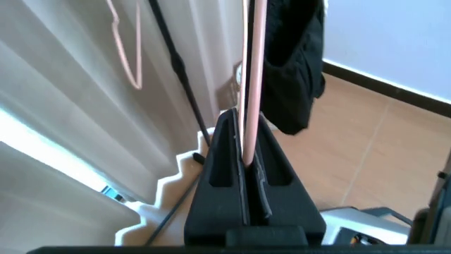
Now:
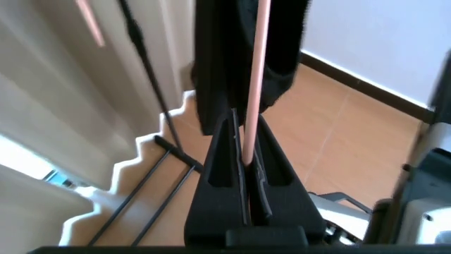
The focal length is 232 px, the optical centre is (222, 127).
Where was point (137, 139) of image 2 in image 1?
[177, 156]
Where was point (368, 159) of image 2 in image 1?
[415, 172]
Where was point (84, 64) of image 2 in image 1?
[134, 92]
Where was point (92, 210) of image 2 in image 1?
[139, 222]
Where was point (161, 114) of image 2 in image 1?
[199, 132]
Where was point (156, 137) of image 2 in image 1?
[194, 154]
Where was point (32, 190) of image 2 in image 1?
[92, 202]
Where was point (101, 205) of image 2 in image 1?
[147, 218]
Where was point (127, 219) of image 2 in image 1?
[170, 232]
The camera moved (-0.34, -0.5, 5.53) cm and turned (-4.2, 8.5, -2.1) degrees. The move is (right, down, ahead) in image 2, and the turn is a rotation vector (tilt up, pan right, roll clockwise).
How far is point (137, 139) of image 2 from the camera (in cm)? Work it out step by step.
Match in image 1: (177, 156)
Lens distortion: small
Corrected for the turn = (177, 156) rotated by (4.2, -8.5, 2.1) degrees = (140, 137)
Parallax in x = 140 - 137 = 3 px, too small to triangulate
Depth by eye: about 124.2 cm
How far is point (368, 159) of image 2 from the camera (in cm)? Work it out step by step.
Match in image 1: (415, 172)
Lens distortion: small
Corrected for the turn = (415, 172) rotated by (4.2, -8.5, 2.1) degrees = (360, 157)
Parallax in x = 360 - 368 = -8 px, too small to triangulate
Depth by eye: about 124.8 cm
